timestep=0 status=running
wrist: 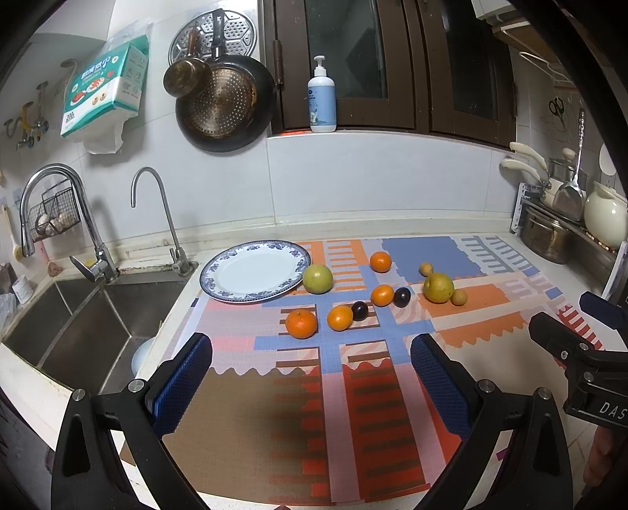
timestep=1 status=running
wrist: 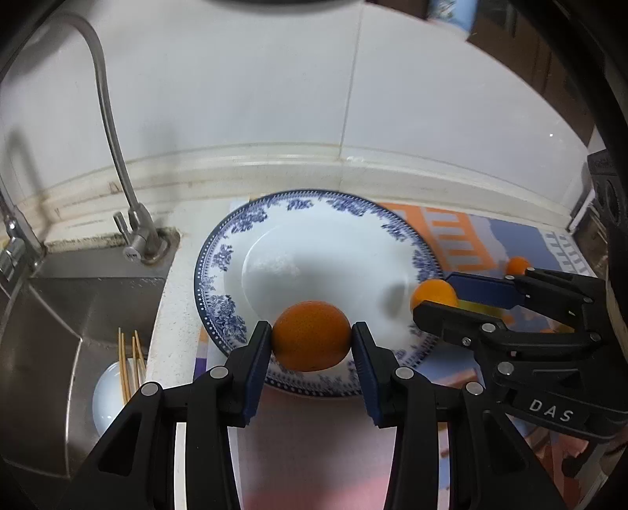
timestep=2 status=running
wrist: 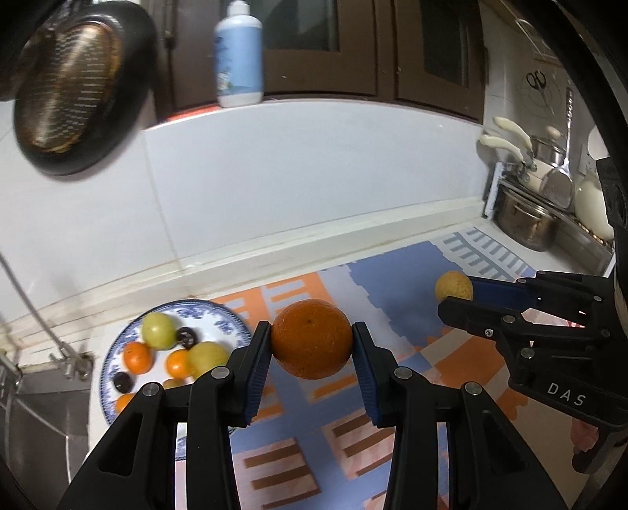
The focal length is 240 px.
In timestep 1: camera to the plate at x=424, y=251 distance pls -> The distance from the camera to the plate at x=424, y=251 comes out to 22.2 centimetres.
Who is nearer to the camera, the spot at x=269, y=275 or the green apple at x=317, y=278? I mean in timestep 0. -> Looking at the spot at x=269, y=275 and the green apple at x=317, y=278, what sits nearer the lens is the green apple at x=317, y=278.
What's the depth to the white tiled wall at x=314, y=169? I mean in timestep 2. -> As far as I can tell, the white tiled wall at x=314, y=169 is 31.7 centimetres from the camera.
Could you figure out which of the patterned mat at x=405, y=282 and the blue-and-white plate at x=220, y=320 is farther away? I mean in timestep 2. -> Between the blue-and-white plate at x=220, y=320 and the patterned mat at x=405, y=282, the one that lies farther from the camera is the patterned mat.
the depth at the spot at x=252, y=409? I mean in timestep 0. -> Along the camera's viewing axis, the spot at x=252, y=409 is 22.1 centimetres out.
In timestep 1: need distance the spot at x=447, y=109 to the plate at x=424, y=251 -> The real-world distance between the spot at x=447, y=109 and the plate at x=424, y=251 is approximately 19.2 centimetres.
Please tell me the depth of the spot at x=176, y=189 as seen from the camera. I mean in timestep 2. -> Seen from the camera, the spot at x=176, y=189 lies at a depth of 25.5 centimetres.
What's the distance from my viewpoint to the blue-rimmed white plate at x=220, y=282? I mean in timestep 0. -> Seen from the camera, the blue-rimmed white plate at x=220, y=282 lies at a depth of 43.3 centimetres.
